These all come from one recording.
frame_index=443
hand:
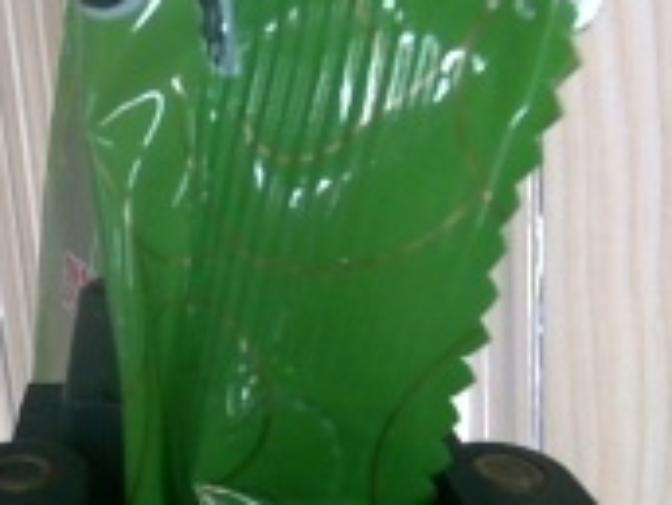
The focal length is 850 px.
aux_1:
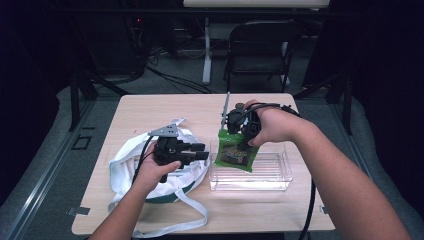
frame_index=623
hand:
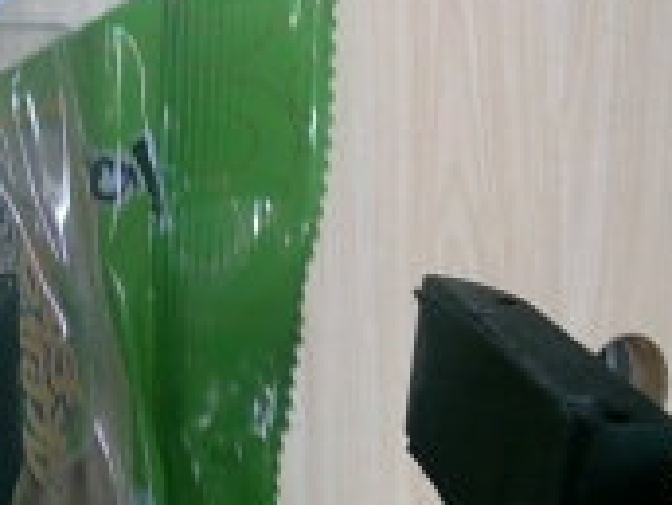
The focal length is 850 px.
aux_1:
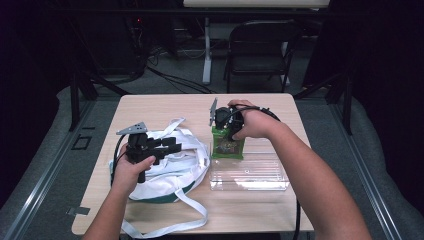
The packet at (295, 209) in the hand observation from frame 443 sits 0.066 m from the camera.
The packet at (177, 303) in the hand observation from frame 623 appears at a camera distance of 0.107 m.
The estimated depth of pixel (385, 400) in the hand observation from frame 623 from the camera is 0.305 m.
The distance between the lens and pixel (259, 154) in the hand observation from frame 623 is 0.108 m.
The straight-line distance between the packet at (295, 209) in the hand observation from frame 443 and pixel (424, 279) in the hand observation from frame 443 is 0.012 m.
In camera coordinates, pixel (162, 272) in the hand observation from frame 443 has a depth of 0.066 m.
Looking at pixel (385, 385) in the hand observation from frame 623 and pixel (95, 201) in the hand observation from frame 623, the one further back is pixel (385, 385) in the hand observation from frame 623.
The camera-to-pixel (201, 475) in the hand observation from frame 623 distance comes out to 0.108 m.
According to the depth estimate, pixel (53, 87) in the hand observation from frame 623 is 0.104 m from the camera.
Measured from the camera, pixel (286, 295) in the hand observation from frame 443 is 0.067 m away.
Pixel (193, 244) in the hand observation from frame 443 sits 0.066 m from the camera.
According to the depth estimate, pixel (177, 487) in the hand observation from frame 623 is 0.109 m from the camera.
